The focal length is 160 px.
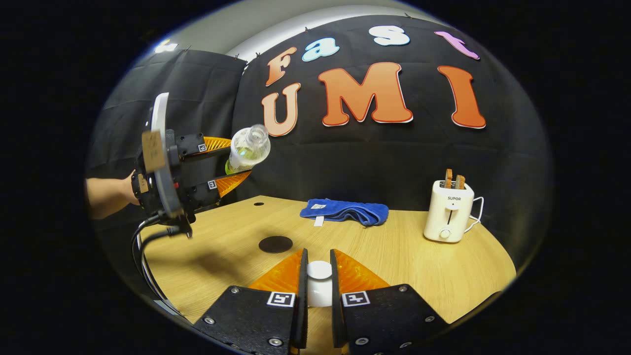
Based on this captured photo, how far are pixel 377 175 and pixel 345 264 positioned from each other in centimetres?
49.6

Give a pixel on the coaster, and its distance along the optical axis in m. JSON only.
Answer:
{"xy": [275, 244], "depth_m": 0.386}

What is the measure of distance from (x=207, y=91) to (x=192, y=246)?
123.1 centimetres

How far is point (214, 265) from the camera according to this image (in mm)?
260

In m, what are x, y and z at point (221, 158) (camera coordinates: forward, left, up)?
(0.986, 0.705, 0.196)

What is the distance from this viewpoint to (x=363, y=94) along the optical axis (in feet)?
1.626

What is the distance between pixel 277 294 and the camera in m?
0.067

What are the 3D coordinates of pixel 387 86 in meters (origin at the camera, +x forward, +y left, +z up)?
(0.431, -0.259, 0.398)

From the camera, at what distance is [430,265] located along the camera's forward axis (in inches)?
8.47

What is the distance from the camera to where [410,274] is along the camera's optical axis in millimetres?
211

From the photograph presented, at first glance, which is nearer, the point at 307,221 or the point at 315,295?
the point at 315,295

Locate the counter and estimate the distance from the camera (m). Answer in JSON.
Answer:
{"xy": [394, 256], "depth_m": 0.287}

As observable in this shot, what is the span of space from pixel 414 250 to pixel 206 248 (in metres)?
0.552

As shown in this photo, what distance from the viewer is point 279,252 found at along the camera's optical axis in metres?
0.344

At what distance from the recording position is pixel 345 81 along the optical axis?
0.520m

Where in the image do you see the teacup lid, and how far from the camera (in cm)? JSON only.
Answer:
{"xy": [319, 283], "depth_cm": 9.6}

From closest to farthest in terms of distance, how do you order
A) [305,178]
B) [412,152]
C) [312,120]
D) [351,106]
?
1. [412,152]
2. [351,106]
3. [312,120]
4. [305,178]

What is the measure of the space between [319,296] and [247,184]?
1.021m

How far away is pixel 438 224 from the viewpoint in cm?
28.5

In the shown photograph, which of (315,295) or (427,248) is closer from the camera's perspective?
(315,295)
